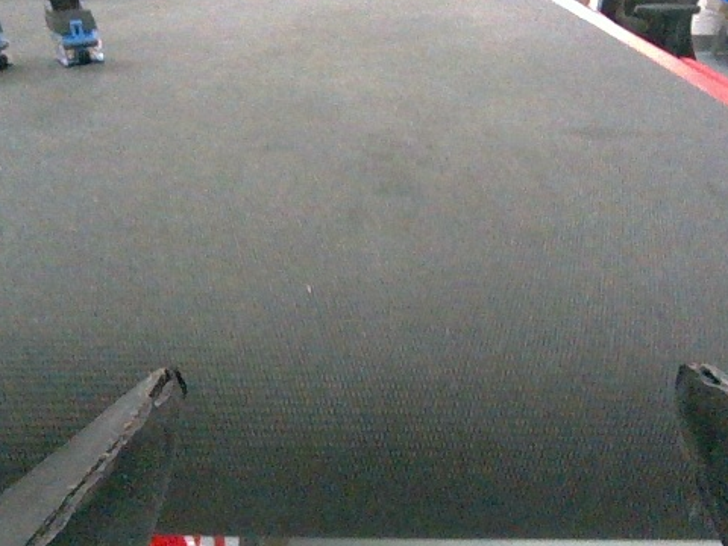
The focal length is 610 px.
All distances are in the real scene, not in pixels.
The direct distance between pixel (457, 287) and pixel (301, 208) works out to 8.5 cm.
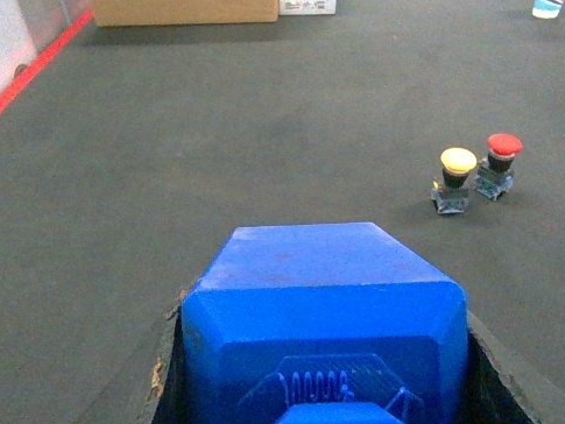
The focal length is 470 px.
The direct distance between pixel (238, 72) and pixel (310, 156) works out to 33.1 cm.
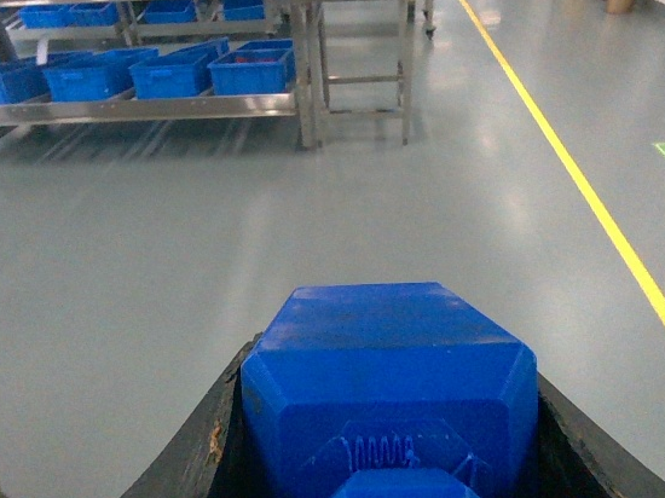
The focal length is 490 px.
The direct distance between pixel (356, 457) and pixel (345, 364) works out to 1.3 cm.
